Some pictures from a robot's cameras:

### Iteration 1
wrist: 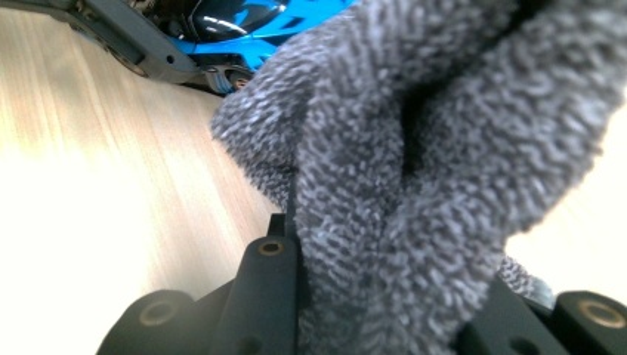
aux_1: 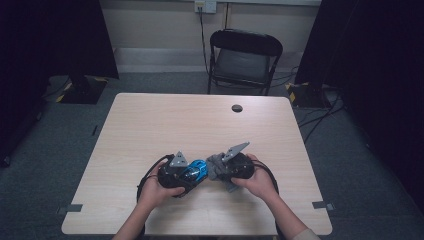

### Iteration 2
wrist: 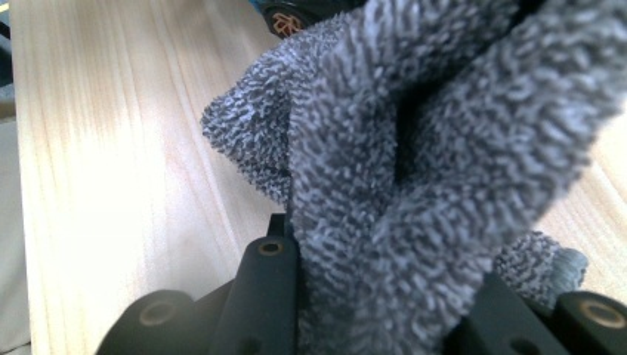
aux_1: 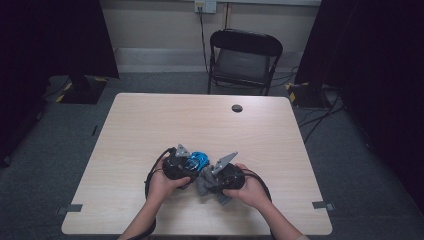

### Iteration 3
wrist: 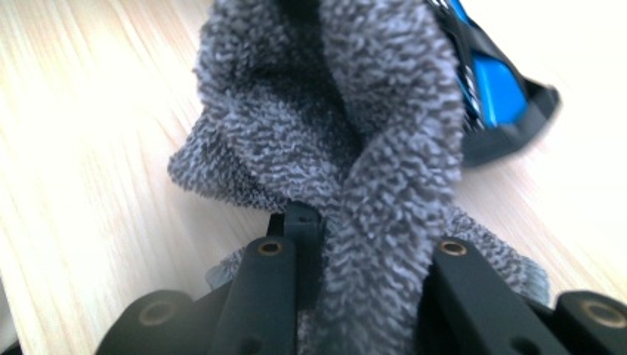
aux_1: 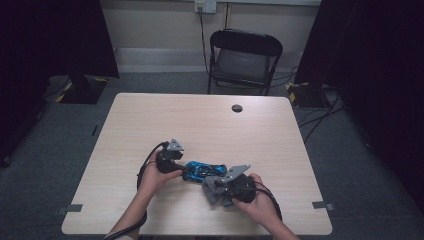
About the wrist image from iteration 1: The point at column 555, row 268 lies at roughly thirteen centimetres from the camera.
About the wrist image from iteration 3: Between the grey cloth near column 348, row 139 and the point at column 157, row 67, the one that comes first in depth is the grey cloth near column 348, row 139.
